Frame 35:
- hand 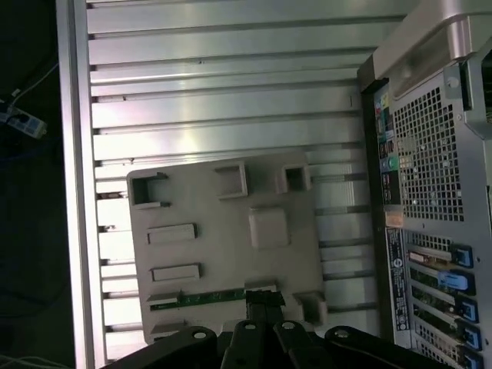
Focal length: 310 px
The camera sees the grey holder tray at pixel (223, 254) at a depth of 358 millimeters.
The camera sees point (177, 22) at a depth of 375 millimeters.
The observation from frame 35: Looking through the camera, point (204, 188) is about 361 millimeters away.
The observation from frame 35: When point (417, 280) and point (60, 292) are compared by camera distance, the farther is point (60, 292).
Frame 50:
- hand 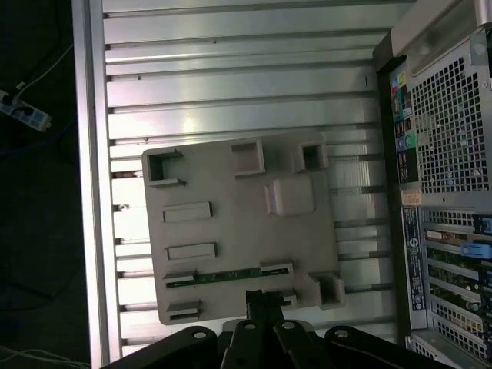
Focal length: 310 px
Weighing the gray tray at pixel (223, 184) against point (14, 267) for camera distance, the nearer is the gray tray at pixel (223, 184).
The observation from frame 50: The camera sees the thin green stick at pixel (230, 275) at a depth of 353 millimeters.
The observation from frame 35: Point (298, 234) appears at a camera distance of 363 millimeters.
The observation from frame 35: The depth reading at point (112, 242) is 364 millimeters.
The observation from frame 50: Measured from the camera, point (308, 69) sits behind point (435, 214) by 55 millimeters.
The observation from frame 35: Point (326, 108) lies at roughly 375 millimeters from the camera.
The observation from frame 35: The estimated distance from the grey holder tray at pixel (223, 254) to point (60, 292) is 1099 millimeters.
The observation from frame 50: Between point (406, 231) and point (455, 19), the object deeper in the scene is point (406, 231).
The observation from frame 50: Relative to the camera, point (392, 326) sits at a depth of 364 millimeters.
